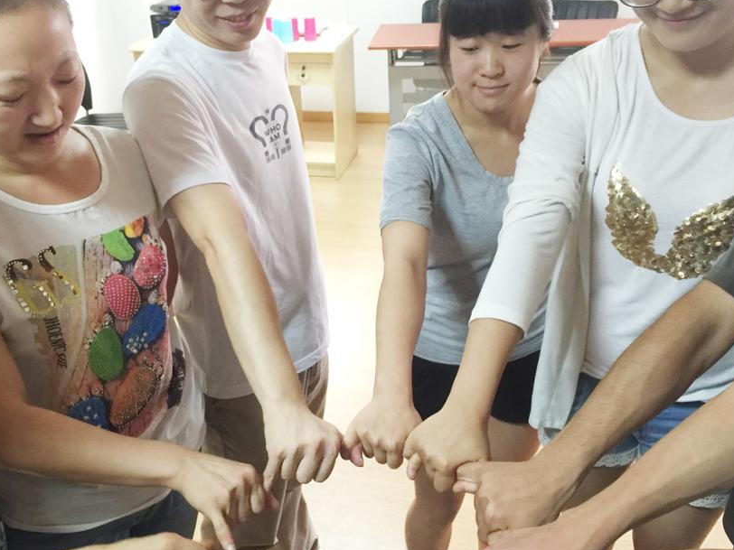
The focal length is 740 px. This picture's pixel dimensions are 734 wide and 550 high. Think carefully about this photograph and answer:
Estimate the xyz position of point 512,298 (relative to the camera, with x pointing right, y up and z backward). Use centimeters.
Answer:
(21, -3, -108)

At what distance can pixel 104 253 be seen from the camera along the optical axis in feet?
3.36

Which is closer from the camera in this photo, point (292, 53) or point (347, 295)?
point (347, 295)

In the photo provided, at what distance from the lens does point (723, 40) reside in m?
1.00

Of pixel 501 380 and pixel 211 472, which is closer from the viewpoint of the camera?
pixel 211 472

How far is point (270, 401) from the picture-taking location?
42.9 inches

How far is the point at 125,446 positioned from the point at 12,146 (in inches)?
16.8

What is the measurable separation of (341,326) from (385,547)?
117cm

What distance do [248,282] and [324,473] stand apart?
31 cm

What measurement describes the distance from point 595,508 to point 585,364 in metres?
0.39

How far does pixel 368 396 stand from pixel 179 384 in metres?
1.52

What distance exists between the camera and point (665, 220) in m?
1.07

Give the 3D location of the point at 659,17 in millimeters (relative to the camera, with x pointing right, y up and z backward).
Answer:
(383, 338, -976)

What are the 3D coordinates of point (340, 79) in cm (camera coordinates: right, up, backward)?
(-16, 120, -450)

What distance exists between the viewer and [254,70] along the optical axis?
135 centimetres

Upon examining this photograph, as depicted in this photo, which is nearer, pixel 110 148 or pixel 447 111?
pixel 110 148

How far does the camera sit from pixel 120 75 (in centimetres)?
488

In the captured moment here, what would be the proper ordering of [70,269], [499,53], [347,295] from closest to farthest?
[70,269], [499,53], [347,295]

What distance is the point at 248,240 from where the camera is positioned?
3.70 ft

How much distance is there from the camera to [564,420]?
1.28 metres

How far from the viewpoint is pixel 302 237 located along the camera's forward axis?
56.8 inches

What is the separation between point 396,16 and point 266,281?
4438 millimetres

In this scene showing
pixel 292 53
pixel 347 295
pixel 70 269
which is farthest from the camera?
pixel 292 53
